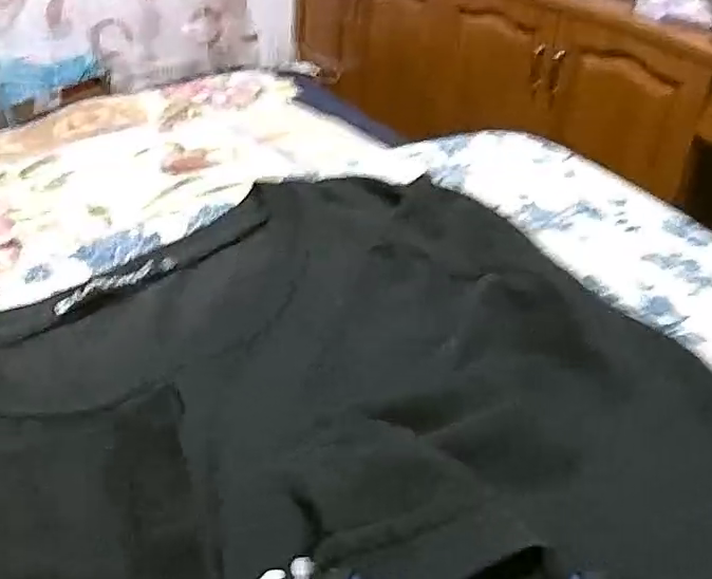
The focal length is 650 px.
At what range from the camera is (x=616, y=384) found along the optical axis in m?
0.20

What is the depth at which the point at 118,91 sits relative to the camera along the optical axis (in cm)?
169.8

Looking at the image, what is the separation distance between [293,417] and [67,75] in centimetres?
166.7

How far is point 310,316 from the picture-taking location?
0.772ft

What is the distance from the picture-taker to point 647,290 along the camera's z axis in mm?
271

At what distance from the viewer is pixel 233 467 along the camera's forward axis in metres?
0.18

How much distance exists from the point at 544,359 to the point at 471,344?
0.03 metres

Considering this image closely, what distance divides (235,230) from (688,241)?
227mm

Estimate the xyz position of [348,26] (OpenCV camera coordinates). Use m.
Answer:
(-0.046, -0.754, 1.765)

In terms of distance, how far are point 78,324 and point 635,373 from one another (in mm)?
203

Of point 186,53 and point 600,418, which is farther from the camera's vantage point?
point 186,53

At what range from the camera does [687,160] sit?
3.494 feet

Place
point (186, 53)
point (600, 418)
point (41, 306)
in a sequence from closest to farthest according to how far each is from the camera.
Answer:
1. point (600, 418)
2. point (41, 306)
3. point (186, 53)

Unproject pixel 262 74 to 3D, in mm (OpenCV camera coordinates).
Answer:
(-214, -477, 1381)

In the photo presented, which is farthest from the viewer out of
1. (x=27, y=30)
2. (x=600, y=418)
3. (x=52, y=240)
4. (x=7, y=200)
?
(x=27, y=30)

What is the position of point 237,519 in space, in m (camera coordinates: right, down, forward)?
(-0.033, 0.060, 0.165)

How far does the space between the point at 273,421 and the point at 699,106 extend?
1.09 metres

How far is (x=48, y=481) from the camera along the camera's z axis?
174mm

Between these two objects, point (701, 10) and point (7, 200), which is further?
point (701, 10)

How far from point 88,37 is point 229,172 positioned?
102.6 centimetres

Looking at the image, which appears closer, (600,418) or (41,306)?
(600,418)

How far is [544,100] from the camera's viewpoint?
1.31 metres

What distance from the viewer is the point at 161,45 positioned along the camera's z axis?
5.676ft
